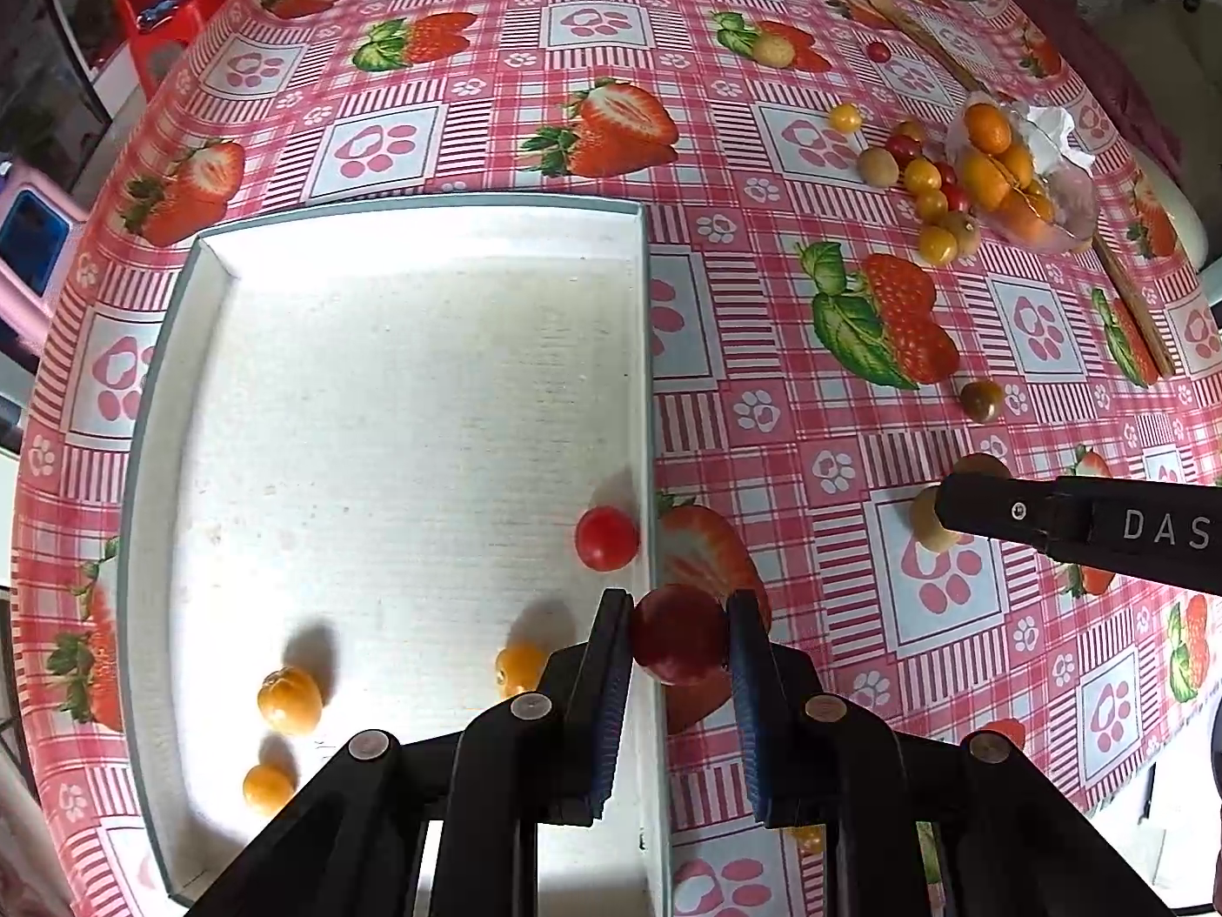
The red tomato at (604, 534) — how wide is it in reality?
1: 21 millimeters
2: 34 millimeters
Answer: 1
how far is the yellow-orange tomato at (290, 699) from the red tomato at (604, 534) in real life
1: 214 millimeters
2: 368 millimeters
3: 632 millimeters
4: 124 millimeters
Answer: 4
